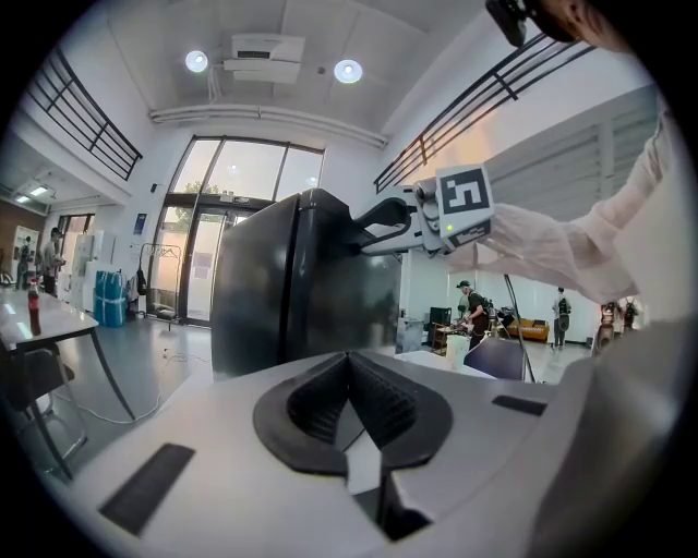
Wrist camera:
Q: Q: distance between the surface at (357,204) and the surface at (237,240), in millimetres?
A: ~3678 mm
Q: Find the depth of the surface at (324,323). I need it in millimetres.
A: ~216 mm
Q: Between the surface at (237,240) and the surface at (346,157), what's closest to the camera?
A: The surface at (237,240)
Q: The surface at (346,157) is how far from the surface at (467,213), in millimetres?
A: ~4487 mm
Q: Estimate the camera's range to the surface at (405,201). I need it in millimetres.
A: ~218 mm
